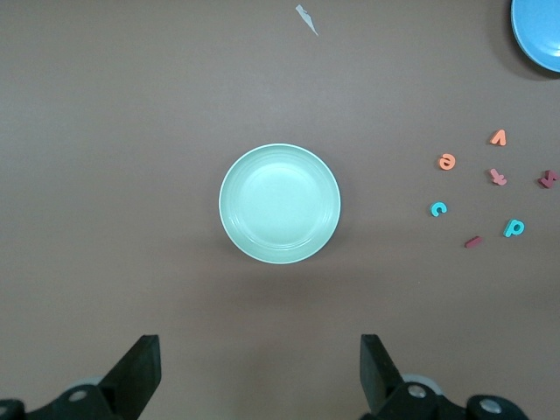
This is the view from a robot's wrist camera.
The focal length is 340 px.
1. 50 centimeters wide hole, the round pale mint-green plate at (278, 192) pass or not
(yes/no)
Yes
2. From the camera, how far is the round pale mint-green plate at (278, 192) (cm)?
~57.1 centimeters
